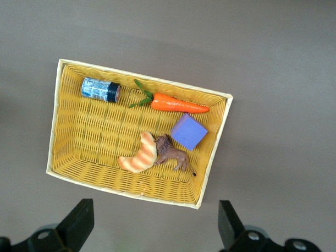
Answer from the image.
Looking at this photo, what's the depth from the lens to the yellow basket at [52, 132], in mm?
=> approximately 504 millimetres
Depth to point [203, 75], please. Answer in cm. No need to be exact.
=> approximately 53 centimetres
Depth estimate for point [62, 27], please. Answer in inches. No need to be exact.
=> approximately 20 inches
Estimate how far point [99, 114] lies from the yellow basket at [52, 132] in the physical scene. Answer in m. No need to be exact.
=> approximately 0.11 metres
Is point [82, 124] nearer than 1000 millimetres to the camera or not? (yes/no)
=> yes
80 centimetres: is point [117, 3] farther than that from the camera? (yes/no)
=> no
